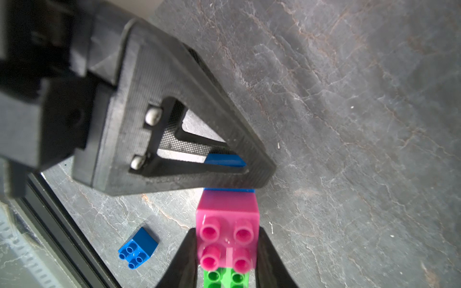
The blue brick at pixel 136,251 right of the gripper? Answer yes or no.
no
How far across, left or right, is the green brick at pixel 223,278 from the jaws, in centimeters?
left by 0.2 centimetres
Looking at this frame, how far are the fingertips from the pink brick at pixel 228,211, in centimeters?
2.6 centimetres
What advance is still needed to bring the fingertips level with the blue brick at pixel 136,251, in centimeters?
5.9 centimetres
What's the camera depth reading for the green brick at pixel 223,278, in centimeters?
9.2 centimetres
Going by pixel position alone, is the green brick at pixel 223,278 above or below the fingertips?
below
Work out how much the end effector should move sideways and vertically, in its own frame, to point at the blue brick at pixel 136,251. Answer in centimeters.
left by 11.1 centimetres and down by 11.1 centimetres
